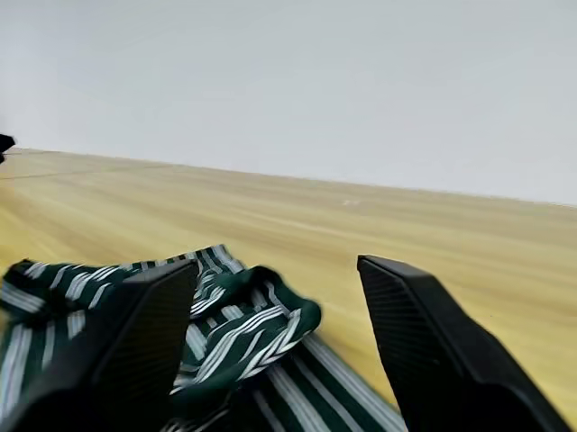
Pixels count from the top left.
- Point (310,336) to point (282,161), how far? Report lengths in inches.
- around 23.1 inches
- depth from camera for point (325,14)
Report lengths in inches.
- around 21.7 inches
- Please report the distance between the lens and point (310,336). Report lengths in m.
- around 0.191 metres
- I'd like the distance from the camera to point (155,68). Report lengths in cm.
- around 78.3 centimetres
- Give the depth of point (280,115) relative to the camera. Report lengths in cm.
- around 67.6 centimetres
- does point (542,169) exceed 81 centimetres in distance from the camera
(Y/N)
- N
